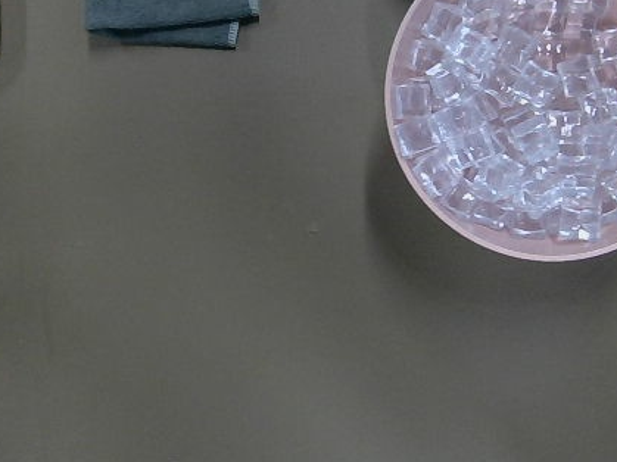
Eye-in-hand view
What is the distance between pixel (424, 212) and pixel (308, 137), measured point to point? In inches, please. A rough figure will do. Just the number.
4
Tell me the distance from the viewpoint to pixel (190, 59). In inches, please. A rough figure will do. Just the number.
20
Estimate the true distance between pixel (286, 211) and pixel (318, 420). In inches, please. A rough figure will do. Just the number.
6
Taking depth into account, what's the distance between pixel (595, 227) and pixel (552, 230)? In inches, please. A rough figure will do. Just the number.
1
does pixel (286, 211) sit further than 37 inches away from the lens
No
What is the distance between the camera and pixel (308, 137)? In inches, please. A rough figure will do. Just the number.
20
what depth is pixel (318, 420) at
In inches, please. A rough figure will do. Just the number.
20
